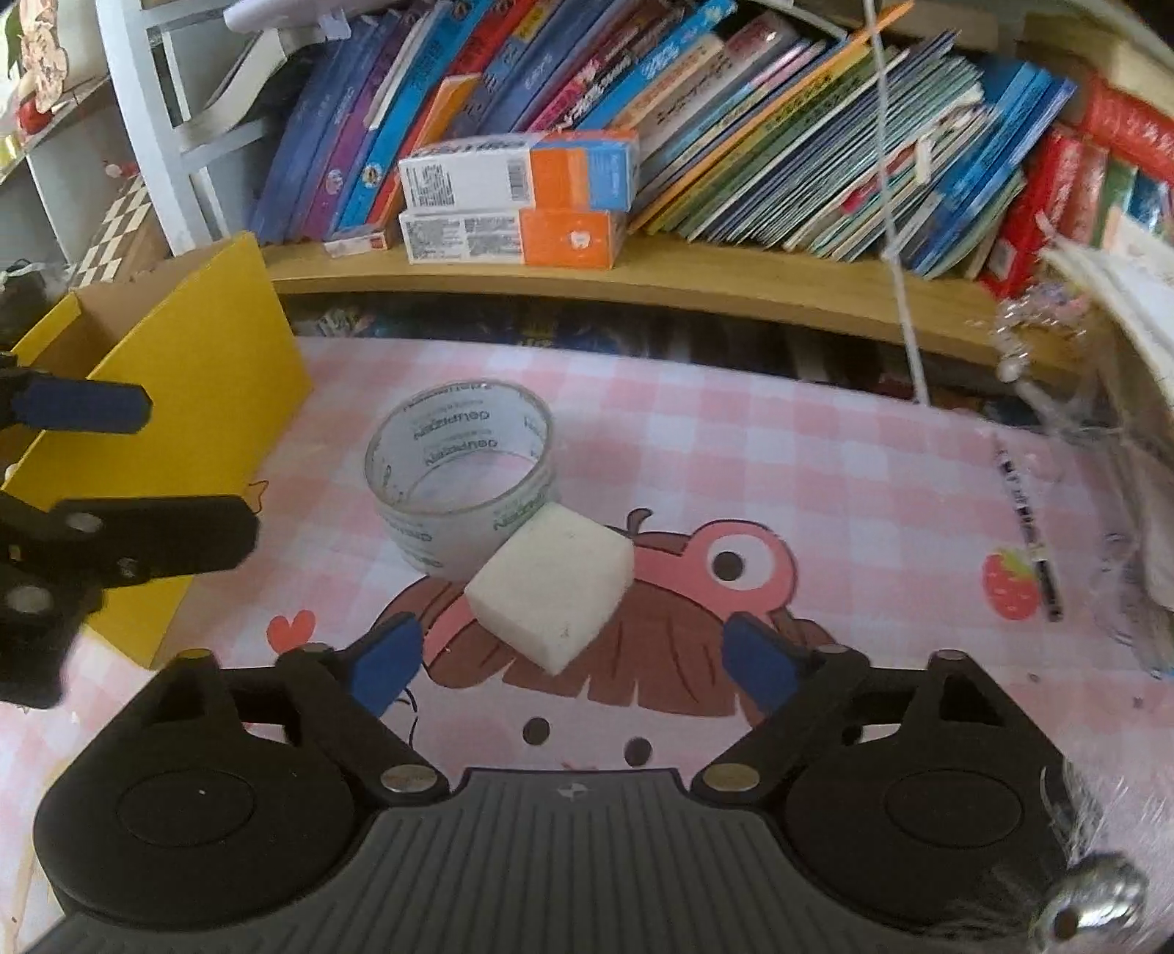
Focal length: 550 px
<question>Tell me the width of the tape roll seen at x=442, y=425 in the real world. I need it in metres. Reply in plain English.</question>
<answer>Probably around 0.086 metres.</answer>
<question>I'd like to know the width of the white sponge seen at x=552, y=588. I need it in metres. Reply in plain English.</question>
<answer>Close to 0.057 metres.</answer>
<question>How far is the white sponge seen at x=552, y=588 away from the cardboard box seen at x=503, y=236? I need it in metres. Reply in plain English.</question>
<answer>Around 0.237 metres, point to point.</answer>
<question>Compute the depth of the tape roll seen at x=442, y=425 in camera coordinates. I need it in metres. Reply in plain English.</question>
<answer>Approximately 0.261 metres.</answer>
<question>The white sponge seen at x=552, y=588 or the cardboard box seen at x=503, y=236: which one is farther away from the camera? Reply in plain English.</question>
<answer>The cardboard box sits farther back.</answer>
